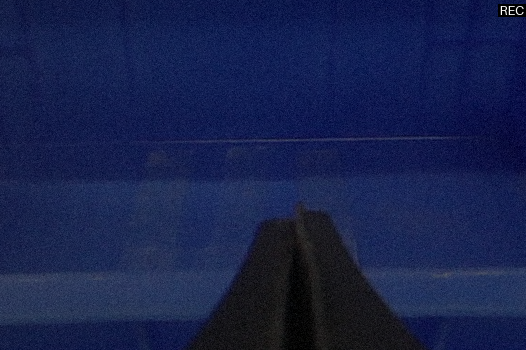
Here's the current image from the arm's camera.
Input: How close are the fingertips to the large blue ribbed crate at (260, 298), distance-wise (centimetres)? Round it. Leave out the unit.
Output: 3
